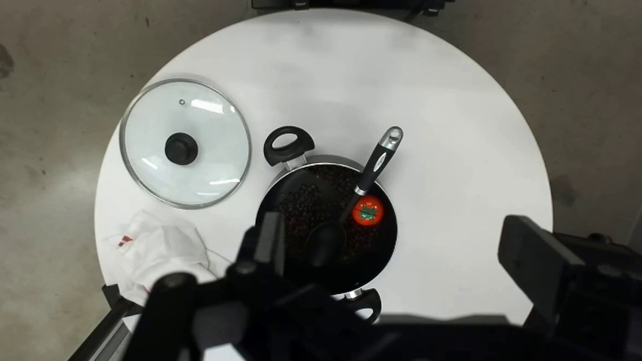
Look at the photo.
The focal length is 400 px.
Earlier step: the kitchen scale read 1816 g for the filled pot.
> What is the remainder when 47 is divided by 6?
5
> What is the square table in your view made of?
The table is round, not square; its material isn't clear.
> is the camera less than 140 cm away from the spoon at [359, 191]
Yes
> Quick one: depth of the point at [34, 45]?
144.5 cm
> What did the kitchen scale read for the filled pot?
1816 g
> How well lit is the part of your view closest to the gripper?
It's very dark, mostly in silhouette.
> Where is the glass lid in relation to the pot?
The glass lid is lying on the white table next to the pot.
